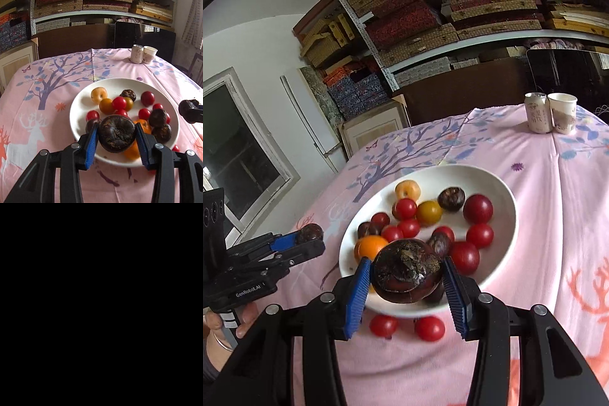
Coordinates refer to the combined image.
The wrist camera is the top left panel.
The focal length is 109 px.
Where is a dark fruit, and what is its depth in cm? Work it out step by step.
Position in the image: (117, 134)
Edges: (98, 135), (135, 132)
Span in the image = sqrt((135 - 98)**2 + (135 - 132)**2) = 37 px
Actual span ~ 3.8 cm
Depth = focal length * actual span / span in the image = 109 * 3.8 / 37 = 11.2 cm
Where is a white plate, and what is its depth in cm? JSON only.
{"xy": [81, 110], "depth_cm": 25.1}
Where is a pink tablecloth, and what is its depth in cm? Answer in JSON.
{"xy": [51, 92], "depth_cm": 30.8}
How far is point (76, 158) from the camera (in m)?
0.07
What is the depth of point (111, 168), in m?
0.17
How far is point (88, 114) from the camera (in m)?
0.22
